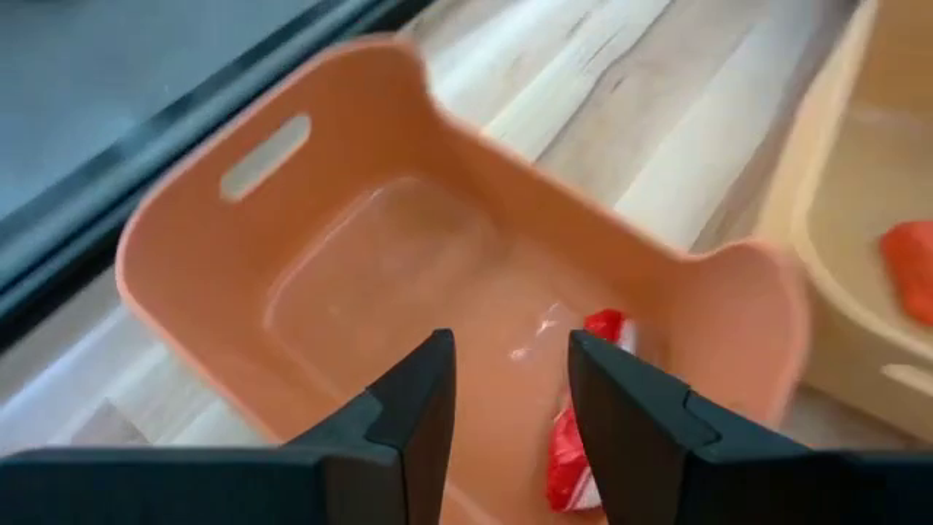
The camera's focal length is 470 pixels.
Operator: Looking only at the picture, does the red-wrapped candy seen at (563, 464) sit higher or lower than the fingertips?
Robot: In the picture, the red-wrapped candy seen at (563, 464) appears lower than the fingertips.
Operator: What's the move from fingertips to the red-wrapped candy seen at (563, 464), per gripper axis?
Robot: Roughly 2.5 cm right, 7.8 cm down and 4.8 cm forward.
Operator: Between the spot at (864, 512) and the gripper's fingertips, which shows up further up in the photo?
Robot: In the photo, the gripper's fingertips appear further up.
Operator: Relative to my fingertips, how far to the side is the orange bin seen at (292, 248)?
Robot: Looks like 9.7 cm left.
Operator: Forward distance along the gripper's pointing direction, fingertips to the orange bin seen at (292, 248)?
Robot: 12.2 cm ahead.
